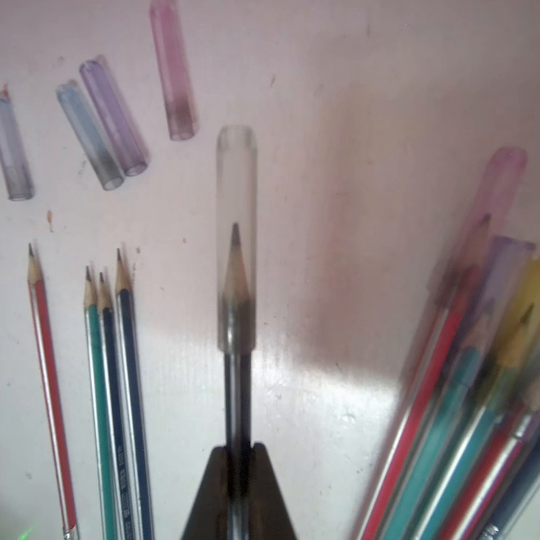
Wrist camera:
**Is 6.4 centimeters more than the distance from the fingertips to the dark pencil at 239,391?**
yes

